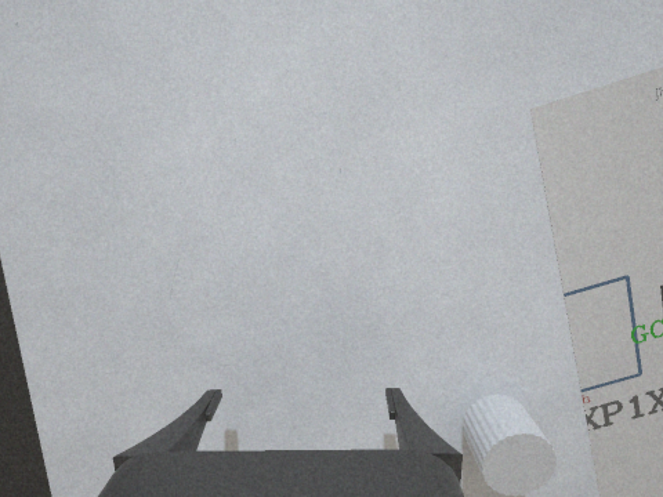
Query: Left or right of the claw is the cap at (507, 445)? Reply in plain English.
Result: The lateral correction needed for the cap at (507, 445) is to the right.
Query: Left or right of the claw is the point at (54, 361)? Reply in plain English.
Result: The lateral correction needed for the point at (54, 361) is to the left.
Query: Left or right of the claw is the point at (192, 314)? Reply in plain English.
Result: The lateral correction needed for the point at (192, 314) is to the left.
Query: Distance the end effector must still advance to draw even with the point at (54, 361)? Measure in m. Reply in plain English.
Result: The fingertips would draw even with the point at (54, 361) after a forward move of 0.014m.
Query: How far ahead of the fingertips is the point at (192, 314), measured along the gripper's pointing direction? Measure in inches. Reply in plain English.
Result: The forward distance from the fingertips along the gripper's axis to the point at (192, 314) is 0.6in.
